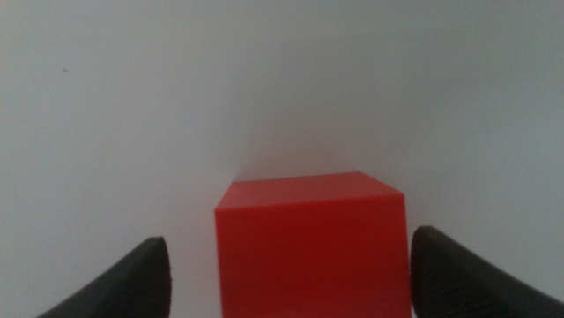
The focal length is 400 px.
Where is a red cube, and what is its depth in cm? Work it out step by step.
Location: (312, 232)
Edges: (219, 254), (406, 243)
Span in the image = sqrt((406 - 219)^2 + (254 - 243)^2) = 187 px
True span: about 5.4 cm
Distance from the camera = focal length * true span / span in the image = 400 * 5.4 / 187 = 11.6 cm
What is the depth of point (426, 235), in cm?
10.8
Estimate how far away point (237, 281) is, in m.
0.113
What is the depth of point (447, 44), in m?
0.169
